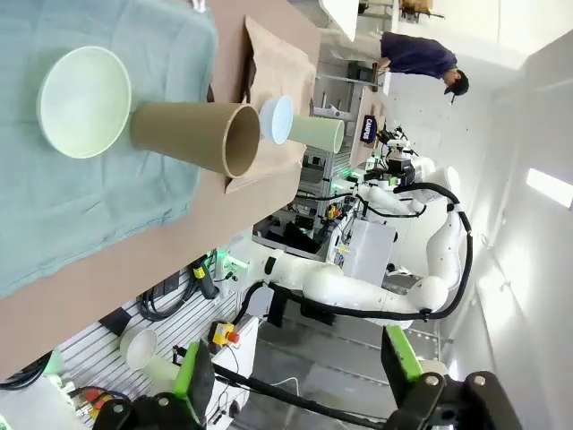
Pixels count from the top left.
Operator: Estimate the camera's range to the spot at 276,230. Answer in a sentence.
Robot: Its depth is about 3.08m.
Operator: What's the distance to the spot at 218,343 from the camera position? Answer in a sentence.
Robot: Its depth is about 1.10m.
Operator: Give me the range from the camera to the spot at 497,296. Answer in a sentence.
Robot: Its depth is about 3.53m.
Operator: Would you say the spot at 539,271 lies more than 6.9m from where the camera is? (yes/no)
Robot: no
Operator: Depth to the spot at 488,193, please. Tell me briefly.
Robot: Estimated at 4.36m.
Operator: Please report the distance between the lens and the spot at 528,39. Tell me briefly.
Robot: Maybe 3.18m.
Operator: Quick one: depth of the spot at 489,140? Answer in a sentence.
Robot: The depth is 4.08m.
Operator: Tell me the distance between the spot at 497,296 and the spot at 528,39. Answer in a sentence.
Robot: It comes to 3.74m.
